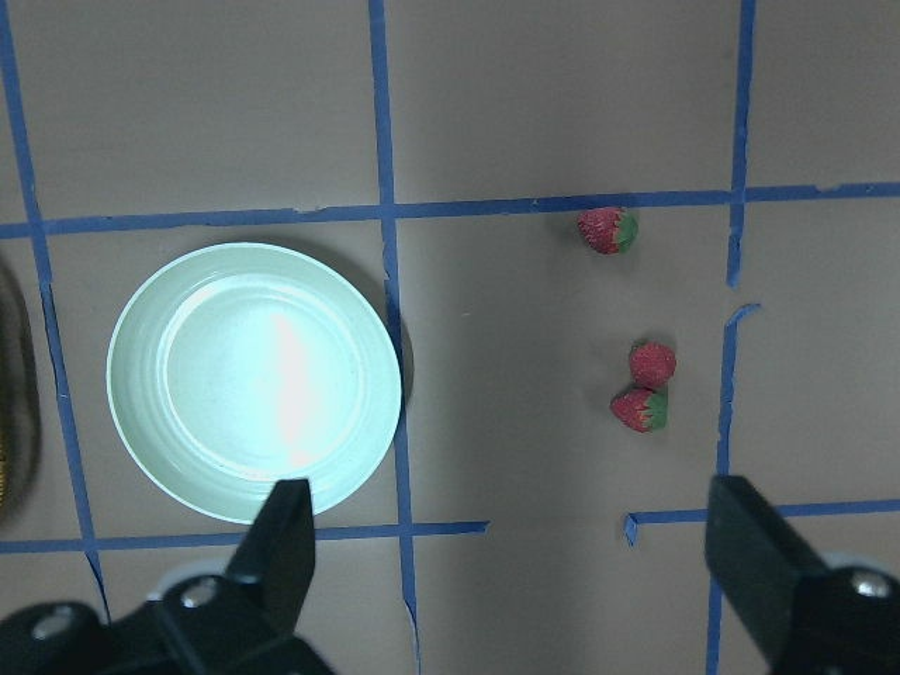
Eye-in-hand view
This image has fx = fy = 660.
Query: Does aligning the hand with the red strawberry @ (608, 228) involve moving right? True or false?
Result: true
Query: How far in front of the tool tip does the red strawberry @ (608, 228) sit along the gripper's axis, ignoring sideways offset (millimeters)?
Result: 278 millimetres
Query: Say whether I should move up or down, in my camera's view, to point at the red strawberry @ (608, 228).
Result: up
